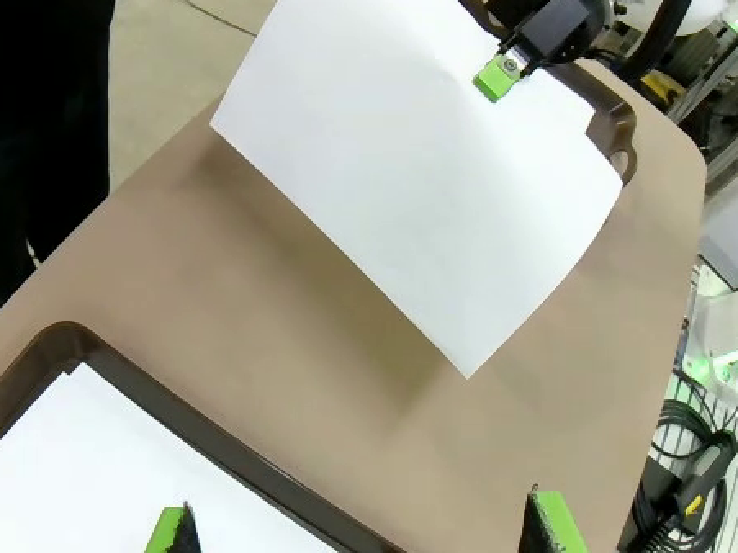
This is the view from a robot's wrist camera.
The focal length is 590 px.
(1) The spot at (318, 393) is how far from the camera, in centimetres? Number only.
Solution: 49.3
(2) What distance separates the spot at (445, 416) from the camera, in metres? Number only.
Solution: 0.521
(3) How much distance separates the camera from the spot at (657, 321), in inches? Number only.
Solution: 26.2
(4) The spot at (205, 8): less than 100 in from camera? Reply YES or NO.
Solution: YES.
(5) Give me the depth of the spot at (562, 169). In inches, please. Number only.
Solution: 15.8
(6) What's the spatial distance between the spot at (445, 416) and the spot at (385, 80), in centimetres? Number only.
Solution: 29.4
